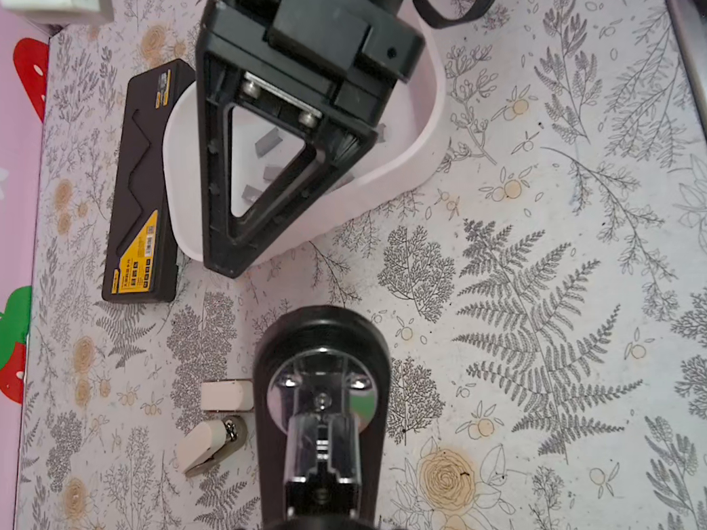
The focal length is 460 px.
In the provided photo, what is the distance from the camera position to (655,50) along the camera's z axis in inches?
12.37

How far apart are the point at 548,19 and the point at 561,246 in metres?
0.159

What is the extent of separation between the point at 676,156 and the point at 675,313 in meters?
0.091

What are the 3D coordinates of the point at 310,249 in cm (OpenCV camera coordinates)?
(-3.9, -1.1, 39.7)

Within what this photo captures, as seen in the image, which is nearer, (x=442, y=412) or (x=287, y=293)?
(x=442, y=412)

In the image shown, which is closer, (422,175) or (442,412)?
(442,412)

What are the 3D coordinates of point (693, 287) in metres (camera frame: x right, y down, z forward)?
(0.196, 0.013, 0.277)

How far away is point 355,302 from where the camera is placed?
1.210 ft

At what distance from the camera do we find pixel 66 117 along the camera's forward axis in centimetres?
62.3

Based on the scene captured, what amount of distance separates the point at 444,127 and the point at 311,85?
0.610 ft

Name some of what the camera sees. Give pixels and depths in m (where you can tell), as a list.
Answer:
- staples (268, 147)
- black stapler (320, 385)
- white dish (401, 167): 0.310 m

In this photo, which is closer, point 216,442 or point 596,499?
point 596,499

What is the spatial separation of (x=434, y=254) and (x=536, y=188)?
0.265 ft

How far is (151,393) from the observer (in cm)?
44.7

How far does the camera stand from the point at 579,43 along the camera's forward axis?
1.103ft

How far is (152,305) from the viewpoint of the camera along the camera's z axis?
1.545 feet

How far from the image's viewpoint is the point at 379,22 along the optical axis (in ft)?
0.464

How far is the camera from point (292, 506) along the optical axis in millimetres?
89
